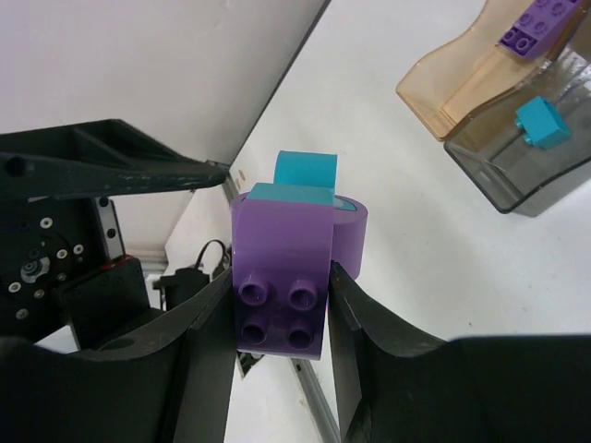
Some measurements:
Does nudging the purple studded brick at column 282, row 239 toward the right edge of the picture mean closing in on the purple lego at column 532, row 36 sideways?
Answer:
yes
Which way should the purple lego at column 532, row 36 slide to reach the nearer side edge of the photo, left or right?
Answer:
right
